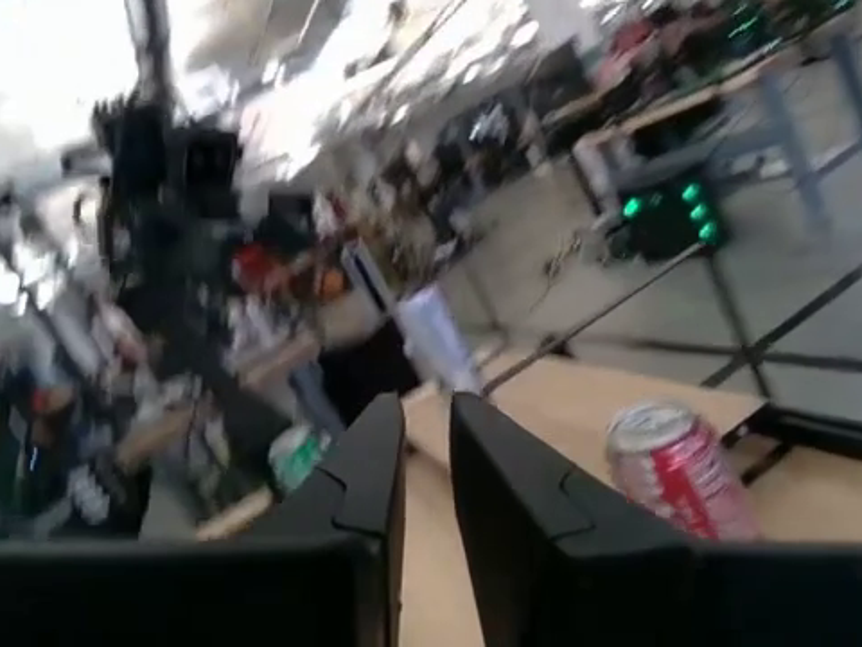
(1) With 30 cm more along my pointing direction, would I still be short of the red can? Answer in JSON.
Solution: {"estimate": false}
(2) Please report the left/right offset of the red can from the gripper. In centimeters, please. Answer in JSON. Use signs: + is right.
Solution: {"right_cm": 16.3}
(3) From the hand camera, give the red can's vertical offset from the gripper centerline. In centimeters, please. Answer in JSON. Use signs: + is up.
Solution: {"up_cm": -14.1}
